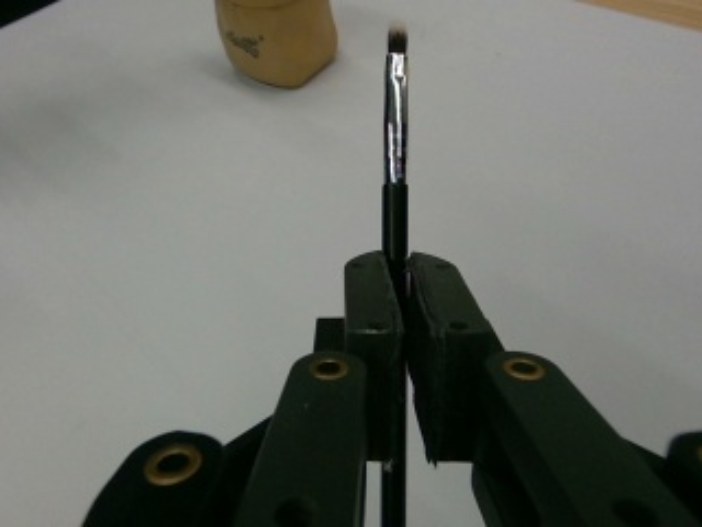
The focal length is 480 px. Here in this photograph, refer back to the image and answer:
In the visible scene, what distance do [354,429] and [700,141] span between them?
29.6 cm

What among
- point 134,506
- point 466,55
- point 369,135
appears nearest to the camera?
point 134,506

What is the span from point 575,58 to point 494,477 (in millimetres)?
332

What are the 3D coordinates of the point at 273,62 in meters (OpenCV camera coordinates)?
(-0.052, -0.135, 0.320)

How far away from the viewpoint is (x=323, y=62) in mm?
338

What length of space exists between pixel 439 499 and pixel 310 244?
0.442 feet

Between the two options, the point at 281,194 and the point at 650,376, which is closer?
the point at 650,376

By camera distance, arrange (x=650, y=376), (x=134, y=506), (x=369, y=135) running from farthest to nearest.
(x=369, y=135)
(x=650, y=376)
(x=134, y=506)

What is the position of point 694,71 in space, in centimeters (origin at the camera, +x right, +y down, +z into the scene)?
(21.8, -12.2, 29.8)

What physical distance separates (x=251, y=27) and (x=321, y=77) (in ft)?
0.197

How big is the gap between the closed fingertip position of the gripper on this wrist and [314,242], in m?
0.144

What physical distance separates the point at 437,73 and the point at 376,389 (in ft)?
0.986

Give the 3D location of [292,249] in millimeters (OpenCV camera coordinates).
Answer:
(-30, -8, 251)

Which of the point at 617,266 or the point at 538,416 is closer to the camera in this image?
the point at 538,416

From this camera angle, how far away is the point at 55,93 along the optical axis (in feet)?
1.227

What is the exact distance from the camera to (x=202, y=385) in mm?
211

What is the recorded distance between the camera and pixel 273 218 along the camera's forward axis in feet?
0.872

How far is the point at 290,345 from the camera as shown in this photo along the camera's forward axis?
21.8 centimetres

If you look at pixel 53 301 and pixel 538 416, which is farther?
pixel 53 301

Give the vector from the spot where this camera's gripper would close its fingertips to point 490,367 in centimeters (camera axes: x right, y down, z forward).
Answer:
(1.1, 0.9, -4.3)

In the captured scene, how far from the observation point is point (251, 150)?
0.303 metres

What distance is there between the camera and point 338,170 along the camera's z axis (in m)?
0.283

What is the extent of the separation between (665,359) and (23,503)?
0.267m

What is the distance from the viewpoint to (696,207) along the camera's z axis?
23.6cm

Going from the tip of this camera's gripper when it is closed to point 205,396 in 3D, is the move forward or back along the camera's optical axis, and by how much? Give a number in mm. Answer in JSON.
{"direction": "forward", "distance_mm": 96}

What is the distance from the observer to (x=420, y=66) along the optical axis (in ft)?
1.102

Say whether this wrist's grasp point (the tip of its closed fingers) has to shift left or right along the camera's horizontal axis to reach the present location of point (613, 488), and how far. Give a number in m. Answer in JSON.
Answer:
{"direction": "right", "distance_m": 0.017}
